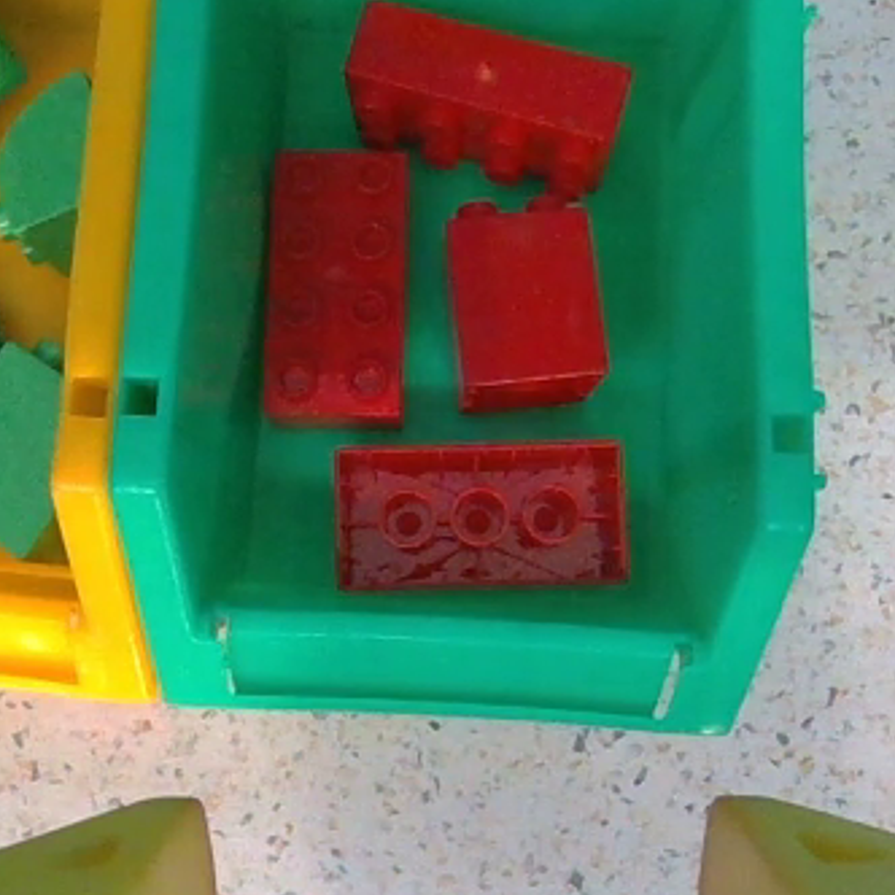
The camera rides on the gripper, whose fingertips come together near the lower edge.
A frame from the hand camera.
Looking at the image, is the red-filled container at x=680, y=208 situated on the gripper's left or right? Right.
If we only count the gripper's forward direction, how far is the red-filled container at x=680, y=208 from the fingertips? 6.8 inches.
